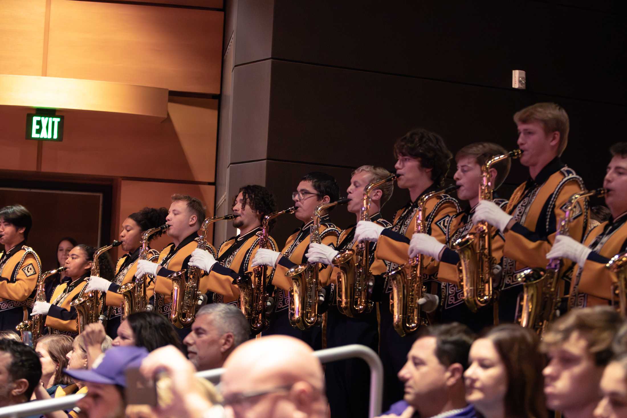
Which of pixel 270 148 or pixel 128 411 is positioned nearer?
pixel 128 411

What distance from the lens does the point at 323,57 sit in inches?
492

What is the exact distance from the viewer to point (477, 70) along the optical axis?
1310 cm

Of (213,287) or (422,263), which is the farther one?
(213,287)

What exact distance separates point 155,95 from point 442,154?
6.52 meters

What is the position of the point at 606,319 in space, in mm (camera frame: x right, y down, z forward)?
(700, 265, 4117)

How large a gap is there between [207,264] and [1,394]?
3675mm

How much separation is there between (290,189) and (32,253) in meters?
2.33

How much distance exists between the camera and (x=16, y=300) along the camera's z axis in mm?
12875

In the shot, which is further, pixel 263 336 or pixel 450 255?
pixel 263 336

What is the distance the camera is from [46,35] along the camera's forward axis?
1530 centimetres

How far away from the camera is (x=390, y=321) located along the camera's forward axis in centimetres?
815

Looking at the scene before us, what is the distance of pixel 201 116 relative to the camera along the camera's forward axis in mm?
15727

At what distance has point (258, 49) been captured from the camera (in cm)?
1260

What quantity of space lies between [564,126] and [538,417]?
2722 millimetres

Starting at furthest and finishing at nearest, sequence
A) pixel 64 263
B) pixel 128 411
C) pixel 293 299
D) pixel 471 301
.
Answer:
pixel 64 263, pixel 293 299, pixel 471 301, pixel 128 411

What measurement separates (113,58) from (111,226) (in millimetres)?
1705

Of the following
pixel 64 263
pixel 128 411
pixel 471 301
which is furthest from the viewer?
pixel 64 263

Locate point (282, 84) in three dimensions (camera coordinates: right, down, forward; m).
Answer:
(-0.22, -0.89, 12.35)

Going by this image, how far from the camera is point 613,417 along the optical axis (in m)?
3.55

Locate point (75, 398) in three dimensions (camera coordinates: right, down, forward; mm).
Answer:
(-661, 525, 4781)

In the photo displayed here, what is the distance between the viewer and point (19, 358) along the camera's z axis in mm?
6336

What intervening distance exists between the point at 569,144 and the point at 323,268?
15.5ft
